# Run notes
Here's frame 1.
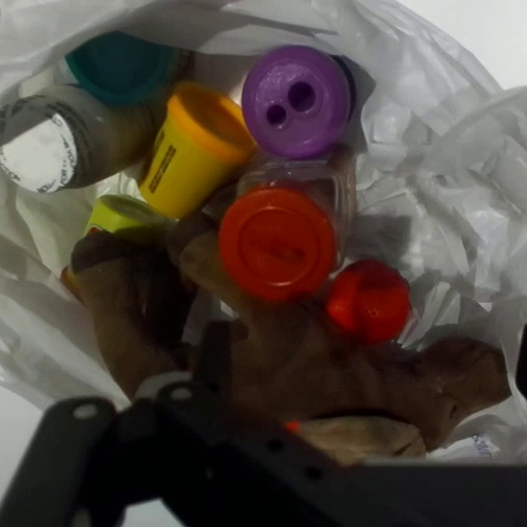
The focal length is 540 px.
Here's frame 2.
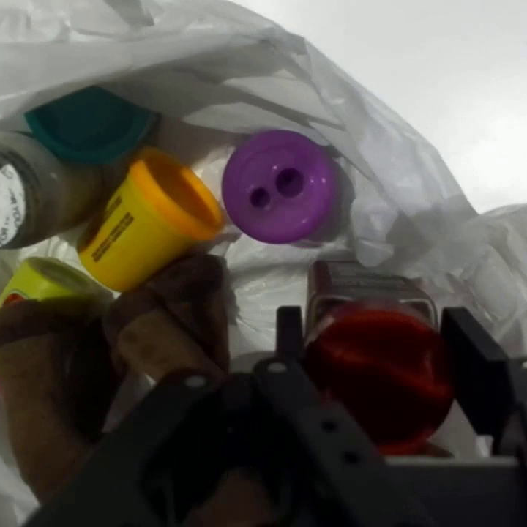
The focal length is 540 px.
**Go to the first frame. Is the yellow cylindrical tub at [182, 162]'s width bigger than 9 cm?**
No

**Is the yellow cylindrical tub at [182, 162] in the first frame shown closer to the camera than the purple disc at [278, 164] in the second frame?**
No

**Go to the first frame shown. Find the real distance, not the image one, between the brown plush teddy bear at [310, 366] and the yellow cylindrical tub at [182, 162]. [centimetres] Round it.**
11 cm

